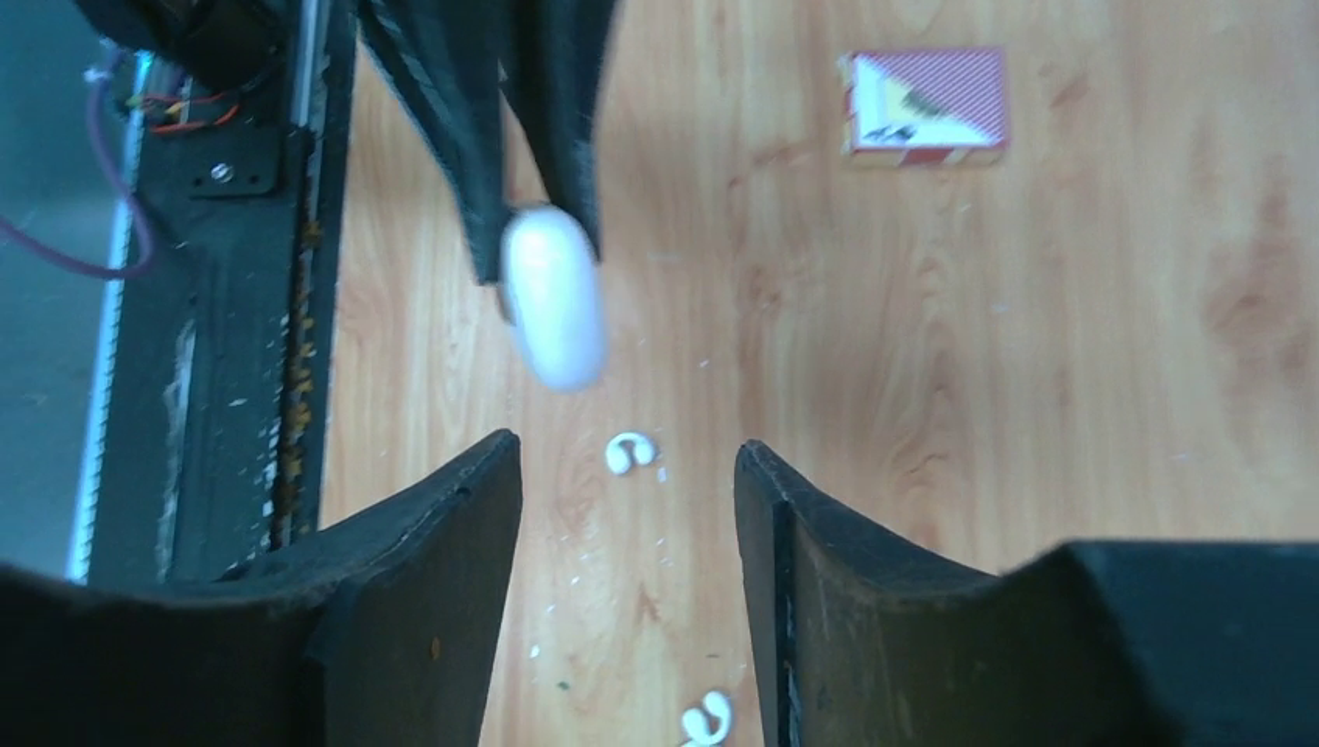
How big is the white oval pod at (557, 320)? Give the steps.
True size ≈ 4.9 cm
Edge pixels: (536, 208), (571, 391)
Size in pixels = √((571 - 536)² + (391 - 208)²) = 186 px
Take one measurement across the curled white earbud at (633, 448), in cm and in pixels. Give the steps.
True size ≈ 2.9 cm
Edge pixels: (605, 460), (651, 441)
Size in pixels = √((651 - 605)² + (460 - 441)²) = 50 px
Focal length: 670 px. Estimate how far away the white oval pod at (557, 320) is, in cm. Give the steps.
Depth = focal length · true size / size in pixels = 670 · 4.9 / 186 = 17.7 cm
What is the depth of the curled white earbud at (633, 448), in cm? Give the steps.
Depth = focal length · true size / size in pixels = 670 · 2.9 / 50 = 38.9 cm
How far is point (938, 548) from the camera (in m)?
0.37
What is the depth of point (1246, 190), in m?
0.39
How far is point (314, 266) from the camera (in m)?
0.44
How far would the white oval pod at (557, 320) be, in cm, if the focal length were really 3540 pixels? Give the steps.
Depth = focal length · true size / size in pixels = 3540 · 4.9 / 186 = 93.3 cm
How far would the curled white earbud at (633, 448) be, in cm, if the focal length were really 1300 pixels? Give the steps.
Depth = focal length · true size / size in pixels = 1300 · 2.9 / 50 = 75.4 cm
